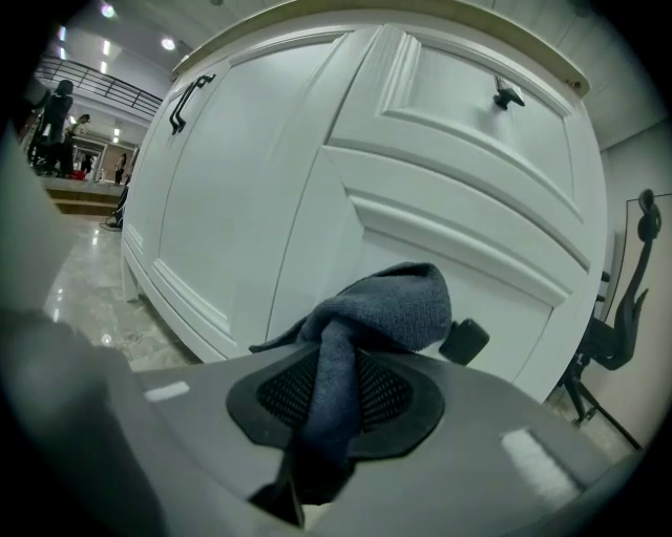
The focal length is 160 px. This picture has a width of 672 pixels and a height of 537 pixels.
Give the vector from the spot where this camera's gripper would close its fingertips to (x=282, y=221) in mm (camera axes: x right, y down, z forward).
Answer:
(-34, -83, 1)

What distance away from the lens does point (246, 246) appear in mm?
117

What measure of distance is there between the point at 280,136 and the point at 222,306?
0.542 ft

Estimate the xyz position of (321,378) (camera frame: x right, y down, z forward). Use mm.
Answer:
(-11, 71, 86)

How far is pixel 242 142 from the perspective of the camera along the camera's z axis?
0.370 feet

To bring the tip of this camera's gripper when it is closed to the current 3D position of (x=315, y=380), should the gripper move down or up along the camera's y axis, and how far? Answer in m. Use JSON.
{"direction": "down", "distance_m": 0.021}

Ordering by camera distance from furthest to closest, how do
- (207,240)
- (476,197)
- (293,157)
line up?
(207,240) > (293,157) > (476,197)

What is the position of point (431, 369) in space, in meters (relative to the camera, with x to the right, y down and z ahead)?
(0.043, 0.050, 0.060)

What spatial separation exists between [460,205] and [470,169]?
0.03 m

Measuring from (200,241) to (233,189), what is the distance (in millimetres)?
71

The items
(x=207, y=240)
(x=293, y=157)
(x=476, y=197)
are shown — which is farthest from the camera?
(x=207, y=240)

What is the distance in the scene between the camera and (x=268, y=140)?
0.349 ft

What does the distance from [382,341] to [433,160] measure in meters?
0.12

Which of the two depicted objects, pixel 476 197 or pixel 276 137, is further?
pixel 276 137

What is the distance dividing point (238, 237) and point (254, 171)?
0.187ft

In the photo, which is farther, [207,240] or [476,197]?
[207,240]

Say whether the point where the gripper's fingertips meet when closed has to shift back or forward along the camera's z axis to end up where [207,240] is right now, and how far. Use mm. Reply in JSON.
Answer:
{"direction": "forward", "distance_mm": 24}

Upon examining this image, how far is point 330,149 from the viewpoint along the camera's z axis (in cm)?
9.6

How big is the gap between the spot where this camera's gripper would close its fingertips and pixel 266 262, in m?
0.07

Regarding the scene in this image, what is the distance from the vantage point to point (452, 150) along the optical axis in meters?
0.08

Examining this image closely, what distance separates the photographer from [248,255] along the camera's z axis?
117 mm

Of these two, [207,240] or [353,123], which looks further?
[207,240]

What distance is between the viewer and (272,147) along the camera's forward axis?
10.6 cm

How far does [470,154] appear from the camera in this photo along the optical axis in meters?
0.08

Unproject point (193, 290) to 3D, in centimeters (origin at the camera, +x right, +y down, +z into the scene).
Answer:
(-17.1, 3.0, 14.4)

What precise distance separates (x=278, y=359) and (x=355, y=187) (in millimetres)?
109

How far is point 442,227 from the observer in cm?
8.6
